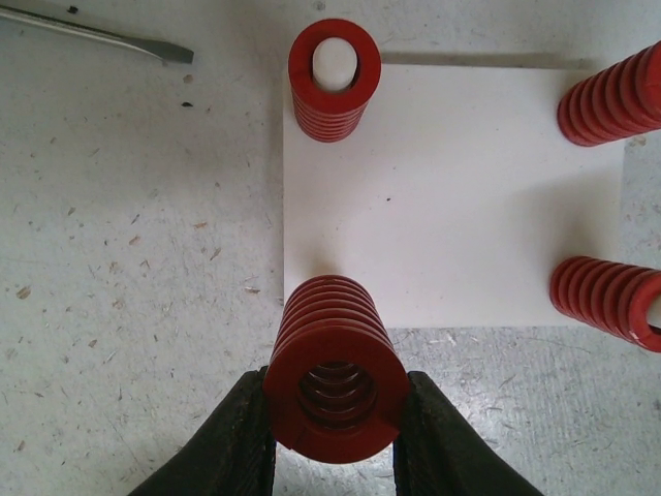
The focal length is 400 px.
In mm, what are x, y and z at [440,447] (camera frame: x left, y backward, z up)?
(-17, -65, -32)

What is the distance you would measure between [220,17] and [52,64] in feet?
0.267

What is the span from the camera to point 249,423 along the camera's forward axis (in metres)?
0.075

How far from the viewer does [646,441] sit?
0.219 m

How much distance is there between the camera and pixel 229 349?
20.2 cm

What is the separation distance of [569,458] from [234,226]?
0.218 metres

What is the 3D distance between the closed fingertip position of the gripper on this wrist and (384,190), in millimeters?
113

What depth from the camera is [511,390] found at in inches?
8.36

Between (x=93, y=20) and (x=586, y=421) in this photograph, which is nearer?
(x=93, y=20)

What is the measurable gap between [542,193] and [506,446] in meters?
0.135

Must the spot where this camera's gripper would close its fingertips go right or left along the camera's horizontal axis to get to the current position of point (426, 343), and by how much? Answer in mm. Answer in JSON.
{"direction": "right", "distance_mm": 45}

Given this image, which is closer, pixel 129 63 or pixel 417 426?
pixel 417 426

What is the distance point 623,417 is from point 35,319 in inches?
12.23

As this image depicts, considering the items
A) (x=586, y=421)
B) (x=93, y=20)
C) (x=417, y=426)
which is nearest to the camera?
(x=417, y=426)

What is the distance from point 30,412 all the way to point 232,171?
15.8 centimetres

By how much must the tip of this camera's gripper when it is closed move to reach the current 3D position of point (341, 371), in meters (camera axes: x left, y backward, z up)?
(0.000, -0.007, 0.003)

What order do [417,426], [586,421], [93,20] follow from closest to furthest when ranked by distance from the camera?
1. [417,426]
2. [93,20]
3. [586,421]

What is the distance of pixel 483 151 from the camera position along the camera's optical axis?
0.189 metres

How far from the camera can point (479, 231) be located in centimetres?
20.1

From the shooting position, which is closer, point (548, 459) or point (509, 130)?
point (509, 130)

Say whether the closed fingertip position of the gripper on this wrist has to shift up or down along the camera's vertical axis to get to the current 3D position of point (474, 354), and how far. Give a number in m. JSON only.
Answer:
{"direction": "down", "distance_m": 0.020}

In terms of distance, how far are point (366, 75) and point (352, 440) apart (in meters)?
0.105

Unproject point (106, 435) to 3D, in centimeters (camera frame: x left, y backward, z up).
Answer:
(11.7, -20.1, -9.2)

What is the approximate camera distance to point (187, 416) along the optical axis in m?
0.203

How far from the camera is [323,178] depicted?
0.185 m

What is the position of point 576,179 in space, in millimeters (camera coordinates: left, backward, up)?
(-117, -194, 36)

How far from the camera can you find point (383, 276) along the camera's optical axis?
203mm
